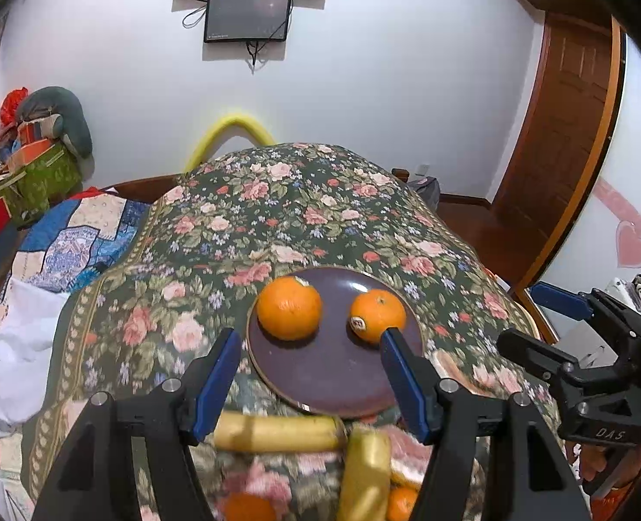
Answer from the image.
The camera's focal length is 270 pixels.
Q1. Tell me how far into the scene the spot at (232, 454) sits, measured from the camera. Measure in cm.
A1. I'd say 17.1 centimetres.

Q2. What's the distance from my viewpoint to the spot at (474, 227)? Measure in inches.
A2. Maybe 72.7 inches.

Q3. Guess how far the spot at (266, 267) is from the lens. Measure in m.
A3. Close to 0.359 metres.

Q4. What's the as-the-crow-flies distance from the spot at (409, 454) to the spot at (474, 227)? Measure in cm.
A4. Looks like 206.2 centimetres.

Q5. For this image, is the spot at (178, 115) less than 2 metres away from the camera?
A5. yes

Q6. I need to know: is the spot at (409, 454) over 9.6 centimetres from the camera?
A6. yes

